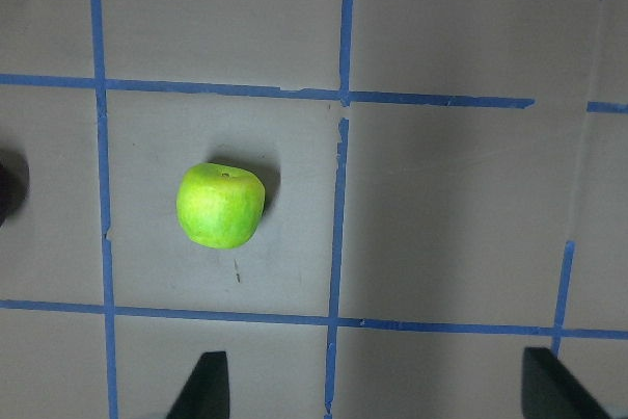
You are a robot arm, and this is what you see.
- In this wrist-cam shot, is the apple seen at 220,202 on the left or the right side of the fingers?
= left
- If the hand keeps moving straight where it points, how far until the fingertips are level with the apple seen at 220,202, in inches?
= 10.2
